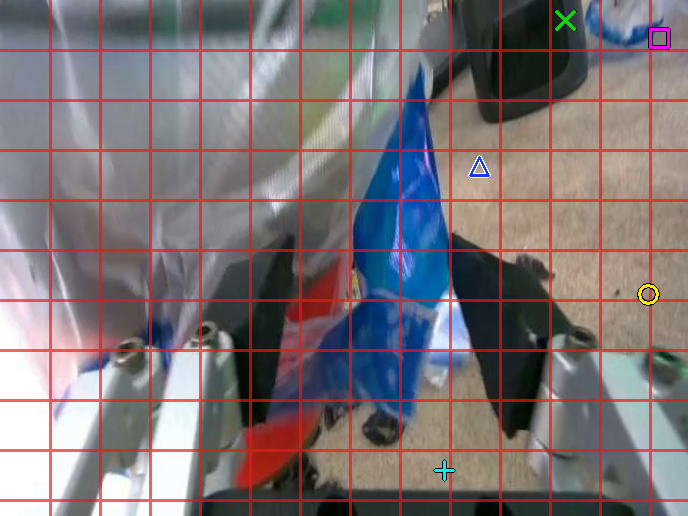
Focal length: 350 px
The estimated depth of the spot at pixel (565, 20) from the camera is 68.1 cm.
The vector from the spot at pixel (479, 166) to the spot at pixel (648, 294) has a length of 38.8 cm.
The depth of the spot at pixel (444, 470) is 38.4 cm.
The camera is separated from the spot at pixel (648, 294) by 39.0 cm.
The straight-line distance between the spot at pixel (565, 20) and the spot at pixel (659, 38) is 19.0 cm.
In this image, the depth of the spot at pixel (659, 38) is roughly 69.0 cm.
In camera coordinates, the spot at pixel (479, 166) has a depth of 73.1 cm.
